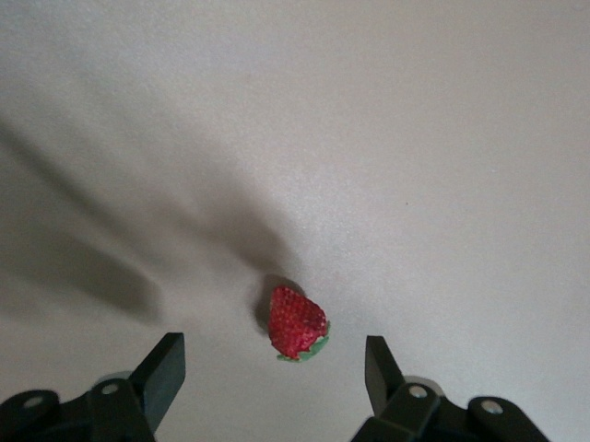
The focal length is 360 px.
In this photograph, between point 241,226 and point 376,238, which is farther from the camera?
point 376,238

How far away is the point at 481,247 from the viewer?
214 millimetres

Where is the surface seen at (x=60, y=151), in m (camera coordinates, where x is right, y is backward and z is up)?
(-0.092, -0.138, 0.029)

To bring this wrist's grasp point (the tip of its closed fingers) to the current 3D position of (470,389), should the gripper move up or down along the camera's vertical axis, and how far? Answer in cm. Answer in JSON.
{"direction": "down", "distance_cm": 5.3}

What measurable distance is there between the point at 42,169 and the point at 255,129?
85 millimetres

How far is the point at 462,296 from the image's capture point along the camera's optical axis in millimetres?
221

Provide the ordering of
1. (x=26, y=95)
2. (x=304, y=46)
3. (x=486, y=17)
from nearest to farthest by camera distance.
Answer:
(x=26, y=95) → (x=304, y=46) → (x=486, y=17)

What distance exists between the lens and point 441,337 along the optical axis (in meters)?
0.23

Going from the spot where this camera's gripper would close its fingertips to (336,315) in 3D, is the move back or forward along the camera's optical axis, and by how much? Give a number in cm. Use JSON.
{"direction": "forward", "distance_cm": 3.3}

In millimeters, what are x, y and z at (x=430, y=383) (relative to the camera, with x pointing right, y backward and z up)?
(41, -110, -49)

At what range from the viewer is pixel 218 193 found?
160mm

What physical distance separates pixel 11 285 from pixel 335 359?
0.526 ft

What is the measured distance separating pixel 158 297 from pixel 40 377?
6.2 centimetres

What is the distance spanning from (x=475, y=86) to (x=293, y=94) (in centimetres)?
9.8

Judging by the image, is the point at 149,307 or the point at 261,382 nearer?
the point at 149,307

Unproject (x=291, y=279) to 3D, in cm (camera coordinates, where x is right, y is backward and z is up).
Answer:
(-0.3, -18.3, -2.8)

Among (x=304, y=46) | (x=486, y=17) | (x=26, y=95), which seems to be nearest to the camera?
(x=26, y=95)

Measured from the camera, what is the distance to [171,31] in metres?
0.14

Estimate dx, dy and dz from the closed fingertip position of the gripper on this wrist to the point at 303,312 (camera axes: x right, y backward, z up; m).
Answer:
(0.013, -0.007, 0.020)

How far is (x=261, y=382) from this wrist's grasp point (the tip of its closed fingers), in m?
0.04

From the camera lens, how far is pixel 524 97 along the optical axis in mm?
194

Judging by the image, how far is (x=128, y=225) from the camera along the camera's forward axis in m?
0.15

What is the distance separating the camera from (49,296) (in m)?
0.15

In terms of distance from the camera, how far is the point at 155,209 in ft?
0.51

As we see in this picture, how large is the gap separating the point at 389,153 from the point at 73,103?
139 millimetres

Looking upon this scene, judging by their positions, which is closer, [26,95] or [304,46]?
[26,95]

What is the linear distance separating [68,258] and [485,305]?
235 mm
